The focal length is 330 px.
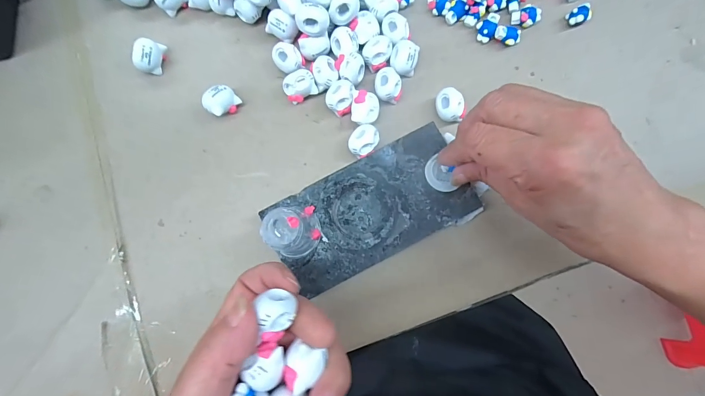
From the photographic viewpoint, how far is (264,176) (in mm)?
267

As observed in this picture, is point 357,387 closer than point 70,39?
Yes

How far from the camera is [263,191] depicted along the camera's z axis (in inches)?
10.40

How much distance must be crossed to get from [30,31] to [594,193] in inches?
18.04

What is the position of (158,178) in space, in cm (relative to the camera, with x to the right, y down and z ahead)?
(-15.4, -1.5, 26.5)

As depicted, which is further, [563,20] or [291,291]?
[563,20]

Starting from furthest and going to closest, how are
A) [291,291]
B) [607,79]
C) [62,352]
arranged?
[607,79] > [62,352] > [291,291]

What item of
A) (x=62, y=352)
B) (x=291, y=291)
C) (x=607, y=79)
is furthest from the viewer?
(x=607, y=79)

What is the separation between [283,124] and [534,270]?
0.231 meters

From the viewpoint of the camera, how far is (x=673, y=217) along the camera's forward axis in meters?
0.171

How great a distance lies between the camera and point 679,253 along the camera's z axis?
6.70 inches

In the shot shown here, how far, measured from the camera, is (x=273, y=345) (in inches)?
6.51

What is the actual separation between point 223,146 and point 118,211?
95 mm

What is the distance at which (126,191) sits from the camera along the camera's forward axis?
0.872 ft

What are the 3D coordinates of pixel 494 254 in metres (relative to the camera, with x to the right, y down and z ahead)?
(0.110, 0.044, 0.258)

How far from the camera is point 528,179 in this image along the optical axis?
167 mm

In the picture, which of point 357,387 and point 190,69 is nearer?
point 357,387

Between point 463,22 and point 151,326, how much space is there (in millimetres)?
349

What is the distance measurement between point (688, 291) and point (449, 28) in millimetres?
244

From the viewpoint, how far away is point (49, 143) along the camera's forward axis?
10.99 inches

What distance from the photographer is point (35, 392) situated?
24.5cm

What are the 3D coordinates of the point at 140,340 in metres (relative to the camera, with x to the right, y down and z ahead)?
(-0.156, 0.105, 0.247)

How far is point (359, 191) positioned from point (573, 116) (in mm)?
137
